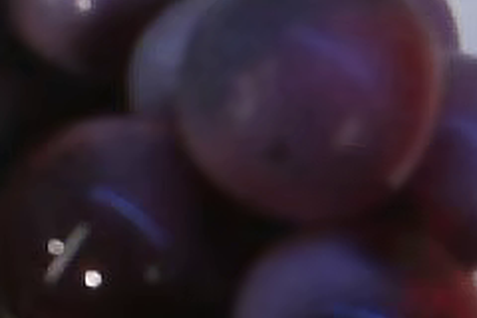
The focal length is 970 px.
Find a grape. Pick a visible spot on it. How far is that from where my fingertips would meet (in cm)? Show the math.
Where the fingertips would meet: pixel (296, 278), depth ≈ 12.1 cm
Grape: pixel (313, 70), depth ≈ 7.7 cm
Ahead = object depth − fingertip depth = 7.7 − 12.1 = -4.4 cm
Right of the fingertips ≈ 0.2 cm
Down from the fingertips ≈ -2.6 cm
Total distance = √(ahead² + right² + down²) = √((-4.4)² + 0.2² + (-2.6)²) = 5.1 cm
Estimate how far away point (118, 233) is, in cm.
8.1
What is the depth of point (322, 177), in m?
0.08
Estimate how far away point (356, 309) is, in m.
0.08
